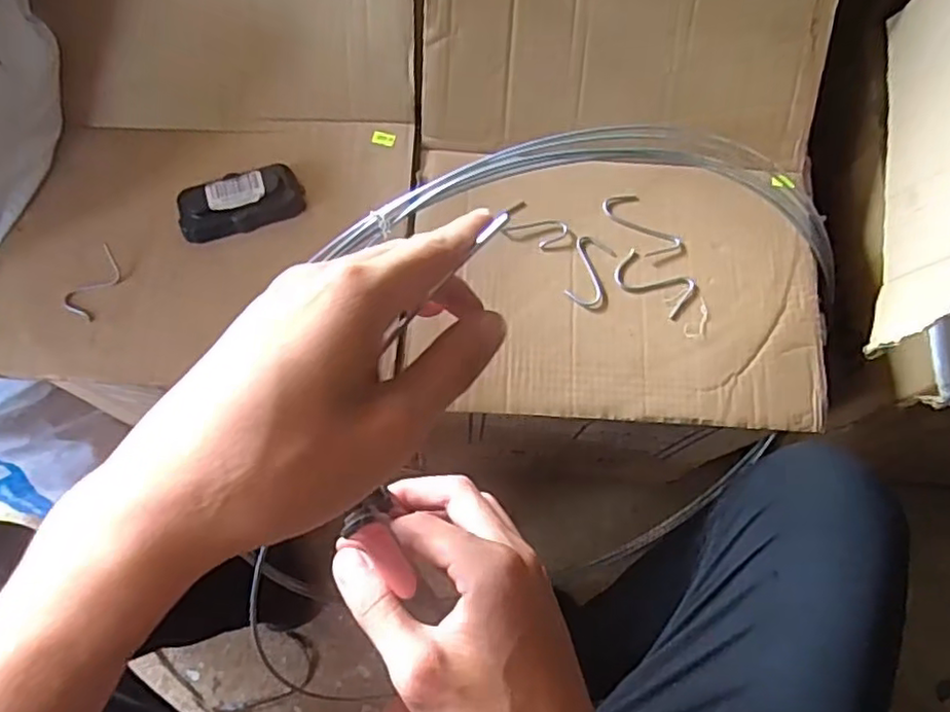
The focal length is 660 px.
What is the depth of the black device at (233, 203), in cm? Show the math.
Endpoints: (178, 218), (304, 187)
Actual size ≈ 11.5 cm
Apparent size = sqrt((304 - 178)^2 + (218 - 187)^2) = 130 px
Depth = focal length * actual size / apparent size = 660 * 11.5 / 130 = 58.4 cm
